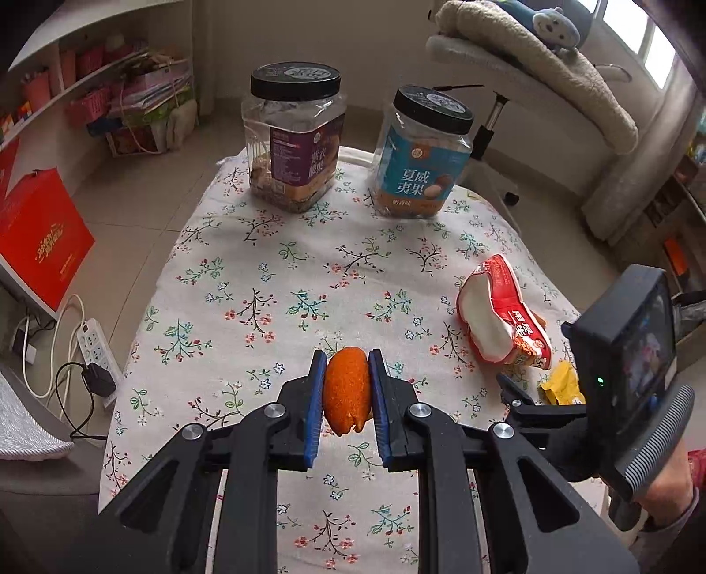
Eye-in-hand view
1. What's the depth of the flowered tablecloth at (274, 283) in this frame?
26.9 centimeters
2. Need to know the nearer one: the spot at pixel (391, 87) or the spot at pixel (332, 76).
the spot at pixel (332, 76)
3. How far is the spot at pixel (420, 437) from the spot at pixel (332, 76)?
29.0 centimeters
4. Would the spot at pixel (261, 236) be more than 20 centimeters from the camera in this shot? True or false?
true
5. Tell me the distance from the viewpoint to the spot at pixel (137, 417).
16.9 centimeters
